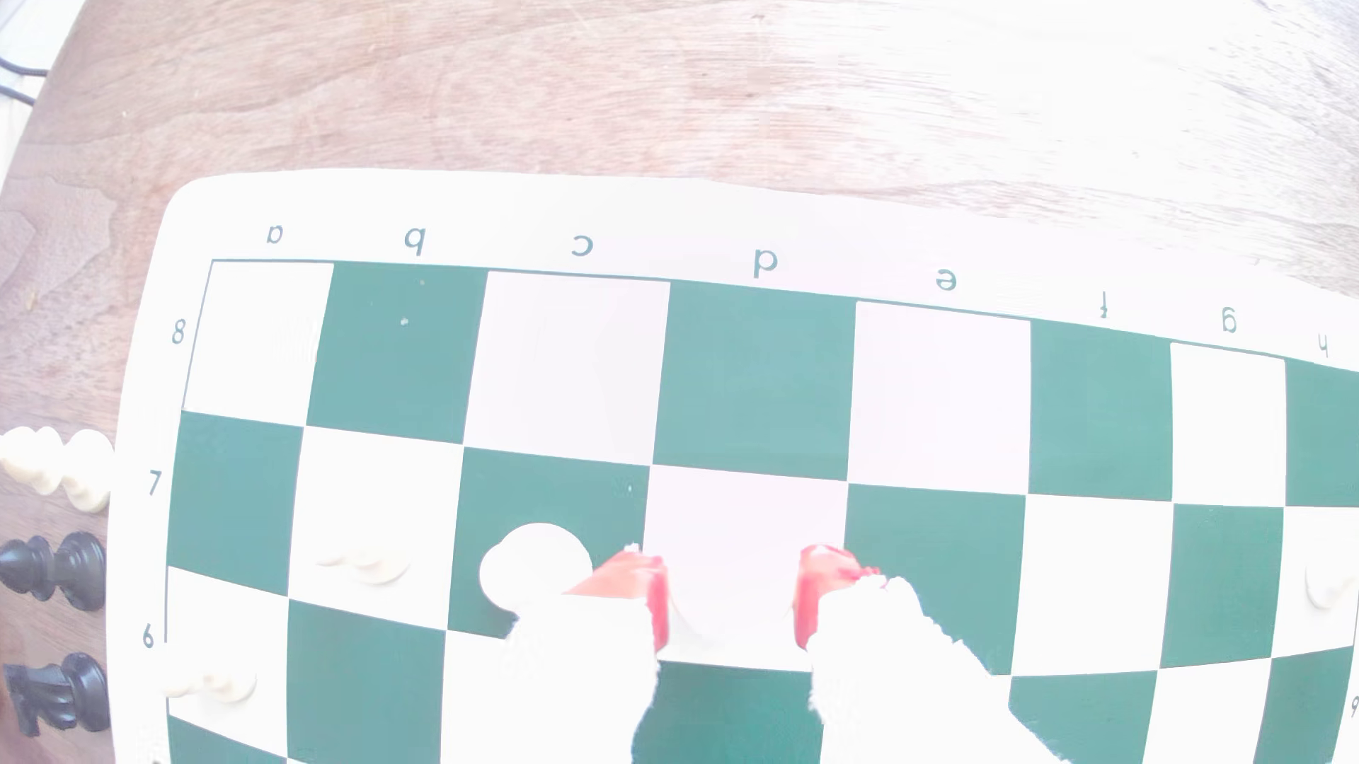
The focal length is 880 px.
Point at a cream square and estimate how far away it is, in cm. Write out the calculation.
Pixel: (563, 399)
Edges: (476, 355), (660, 374)
Apparent span = sqrt((660 - 476)^2 + (374 - 355)^2) = 185 px
True span: about 3.7 cm
Distance = focal length * true span / apparent span = 880 * 3.7 / 185 = 17.6 cm
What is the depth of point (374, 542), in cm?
15.6
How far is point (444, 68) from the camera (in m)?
0.185
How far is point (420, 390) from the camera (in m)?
0.169
